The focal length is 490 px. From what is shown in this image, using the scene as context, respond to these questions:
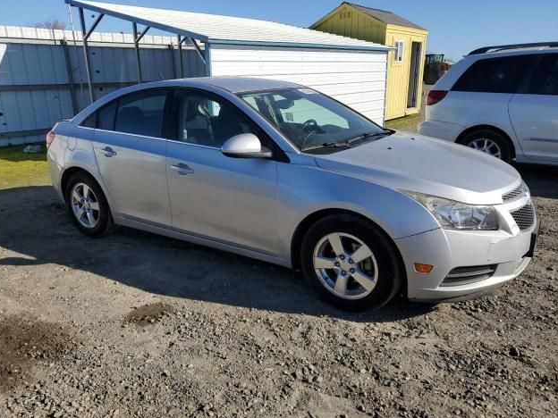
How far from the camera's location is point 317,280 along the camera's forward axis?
11.9ft

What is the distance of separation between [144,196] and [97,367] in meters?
1.86

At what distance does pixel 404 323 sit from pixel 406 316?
0.11 meters

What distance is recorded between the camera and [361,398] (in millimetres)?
2667

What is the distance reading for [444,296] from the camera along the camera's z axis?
3291 mm

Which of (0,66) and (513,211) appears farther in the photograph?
(0,66)

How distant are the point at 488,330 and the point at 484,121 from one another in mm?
4575

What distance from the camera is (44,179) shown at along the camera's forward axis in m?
7.78

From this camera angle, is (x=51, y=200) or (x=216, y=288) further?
(x=51, y=200)

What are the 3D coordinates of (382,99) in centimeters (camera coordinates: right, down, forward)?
(299, -317, 1427)

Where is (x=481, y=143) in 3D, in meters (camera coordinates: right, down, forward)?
(2.97, -0.96, 7.23)

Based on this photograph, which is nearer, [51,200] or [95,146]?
[95,146]

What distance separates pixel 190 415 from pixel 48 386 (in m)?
0.90

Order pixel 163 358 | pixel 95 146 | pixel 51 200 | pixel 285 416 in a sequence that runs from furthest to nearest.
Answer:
1. pixel 51 200
2. pixel 95 146
3. pixel 163 358
4. pixel 285 416

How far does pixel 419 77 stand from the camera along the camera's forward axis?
1674 centimetres

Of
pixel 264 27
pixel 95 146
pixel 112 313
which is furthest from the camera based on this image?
pixel 264 27

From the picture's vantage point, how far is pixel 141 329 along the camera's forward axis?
11.2 feet

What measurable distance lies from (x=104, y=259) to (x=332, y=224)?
238 cm

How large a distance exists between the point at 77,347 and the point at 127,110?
7.92 feet

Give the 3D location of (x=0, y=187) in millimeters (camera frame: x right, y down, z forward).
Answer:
(-4098, -322, 7268)

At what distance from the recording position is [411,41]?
51.8 ft

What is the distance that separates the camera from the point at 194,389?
2.76m

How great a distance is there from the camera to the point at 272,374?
2.89 metres
